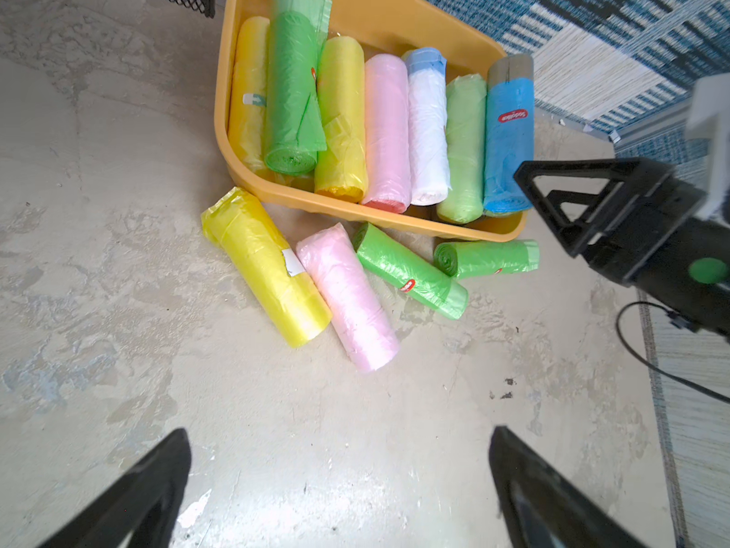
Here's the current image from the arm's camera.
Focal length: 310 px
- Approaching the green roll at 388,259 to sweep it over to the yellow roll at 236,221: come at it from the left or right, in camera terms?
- Right.
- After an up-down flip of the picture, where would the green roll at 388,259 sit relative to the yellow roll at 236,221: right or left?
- Right.
